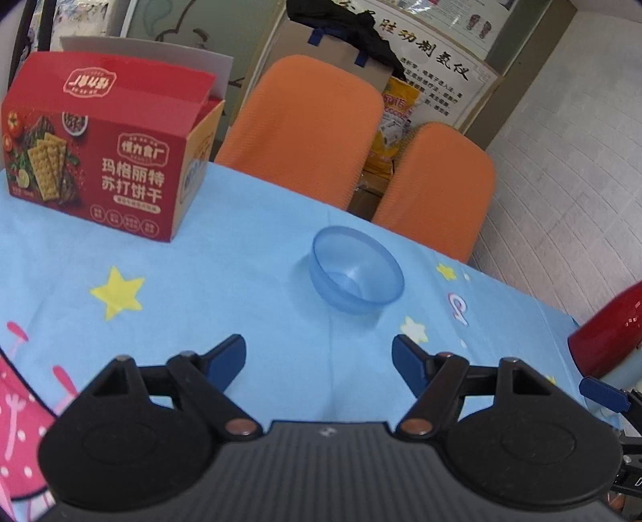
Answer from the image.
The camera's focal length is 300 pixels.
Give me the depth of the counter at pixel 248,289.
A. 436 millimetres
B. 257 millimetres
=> B
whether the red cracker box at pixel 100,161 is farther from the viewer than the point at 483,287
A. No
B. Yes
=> A
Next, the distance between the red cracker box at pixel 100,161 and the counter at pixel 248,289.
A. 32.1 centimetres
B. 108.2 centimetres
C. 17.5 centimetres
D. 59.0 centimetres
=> C
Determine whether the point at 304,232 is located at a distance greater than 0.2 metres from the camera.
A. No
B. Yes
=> B
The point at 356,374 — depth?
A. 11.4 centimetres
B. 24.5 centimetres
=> B
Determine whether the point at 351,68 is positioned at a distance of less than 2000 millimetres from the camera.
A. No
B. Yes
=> B
